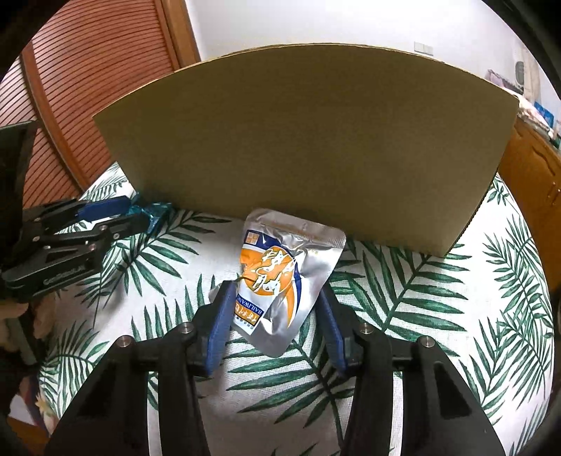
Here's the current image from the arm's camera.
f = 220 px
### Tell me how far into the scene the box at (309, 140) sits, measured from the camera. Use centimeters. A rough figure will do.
approx. 10 cm

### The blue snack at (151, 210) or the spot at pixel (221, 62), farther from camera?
the blue snack at (151, 210)

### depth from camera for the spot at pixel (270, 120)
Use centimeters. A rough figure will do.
approx. 10 cm

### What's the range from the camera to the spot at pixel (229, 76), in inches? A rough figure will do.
approx. 3 in

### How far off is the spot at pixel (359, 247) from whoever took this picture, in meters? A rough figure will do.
approx. 0.14 m

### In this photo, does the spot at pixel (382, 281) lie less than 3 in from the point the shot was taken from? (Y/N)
N

